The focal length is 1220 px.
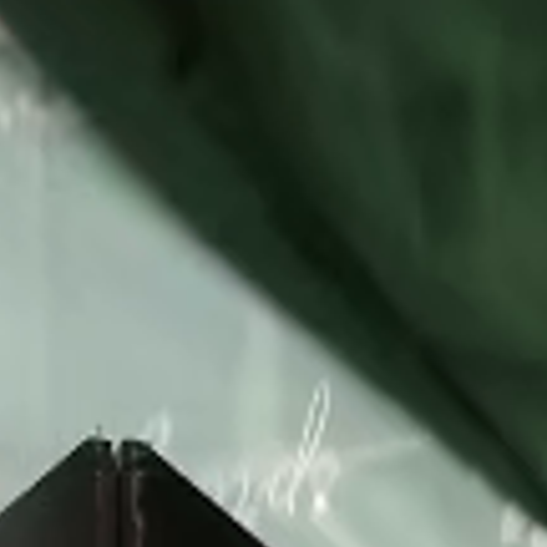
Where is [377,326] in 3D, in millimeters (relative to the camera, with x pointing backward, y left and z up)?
(-426, -36, -18)

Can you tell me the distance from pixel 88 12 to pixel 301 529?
0.183 metres

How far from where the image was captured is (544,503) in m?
0.485

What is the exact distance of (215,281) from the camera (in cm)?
38.3

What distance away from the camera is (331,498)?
41.7 centimetres

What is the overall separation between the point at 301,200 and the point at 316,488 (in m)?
0.097

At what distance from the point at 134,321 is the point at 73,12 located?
93mm

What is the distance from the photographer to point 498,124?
45.5cm

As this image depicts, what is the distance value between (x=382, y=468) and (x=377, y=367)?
0.119 feet

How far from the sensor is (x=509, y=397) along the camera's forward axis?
46.1 centimetres

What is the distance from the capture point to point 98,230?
0.356 m

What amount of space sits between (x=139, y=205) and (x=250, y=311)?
54 millimetres

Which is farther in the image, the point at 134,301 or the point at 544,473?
the point at 544,473

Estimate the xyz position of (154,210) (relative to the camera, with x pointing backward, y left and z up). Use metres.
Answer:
(-0.368, 0.036, 0.019)

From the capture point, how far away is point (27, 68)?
0.339 meters

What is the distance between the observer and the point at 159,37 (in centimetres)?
36.4

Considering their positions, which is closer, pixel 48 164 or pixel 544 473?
pixel 48 164

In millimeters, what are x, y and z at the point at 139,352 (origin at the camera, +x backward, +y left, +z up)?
(-367, 41, -24)

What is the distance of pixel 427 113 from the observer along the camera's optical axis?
0.433 m

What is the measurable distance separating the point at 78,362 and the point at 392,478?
136 mm
